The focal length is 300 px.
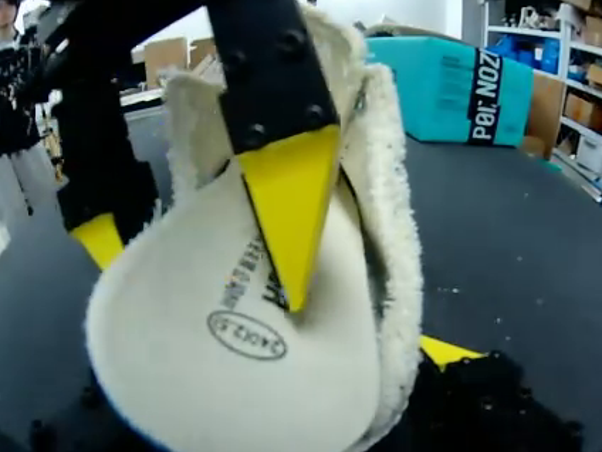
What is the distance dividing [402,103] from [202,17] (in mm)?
2957

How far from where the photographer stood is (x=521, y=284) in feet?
0.475

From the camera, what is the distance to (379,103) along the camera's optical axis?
11.1 cm

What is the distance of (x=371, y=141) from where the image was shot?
0.108 metres

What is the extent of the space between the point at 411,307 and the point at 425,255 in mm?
106

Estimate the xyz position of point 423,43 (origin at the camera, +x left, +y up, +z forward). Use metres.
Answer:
(-0.158, 0.236, 0.310)

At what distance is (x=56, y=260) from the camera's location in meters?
0.167

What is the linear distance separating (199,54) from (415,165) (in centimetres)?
163.3

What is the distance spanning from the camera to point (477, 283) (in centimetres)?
15.0

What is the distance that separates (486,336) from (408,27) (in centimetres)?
186.5

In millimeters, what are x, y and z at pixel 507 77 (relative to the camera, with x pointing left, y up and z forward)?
(-312, 225, 330)

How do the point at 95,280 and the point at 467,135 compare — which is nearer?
the point at 95,280

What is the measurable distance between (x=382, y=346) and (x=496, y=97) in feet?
1.466

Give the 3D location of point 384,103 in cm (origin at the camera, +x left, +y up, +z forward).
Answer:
(-3.4, 5.0, 11.1)

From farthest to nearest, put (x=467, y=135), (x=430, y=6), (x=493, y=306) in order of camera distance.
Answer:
(x=430, y=6), (x=467, y=135), (x=493, y=306)

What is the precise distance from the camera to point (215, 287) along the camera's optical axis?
68 millimetres

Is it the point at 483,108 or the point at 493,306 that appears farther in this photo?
the point at 483,108

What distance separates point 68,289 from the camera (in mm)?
144

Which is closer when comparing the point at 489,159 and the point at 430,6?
the point at 489,159

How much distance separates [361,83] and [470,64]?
1.077ft

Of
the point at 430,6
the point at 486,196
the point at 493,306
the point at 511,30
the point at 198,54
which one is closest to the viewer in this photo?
the point at 493,306

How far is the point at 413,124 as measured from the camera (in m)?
0.385

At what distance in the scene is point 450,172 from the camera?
0.950ft
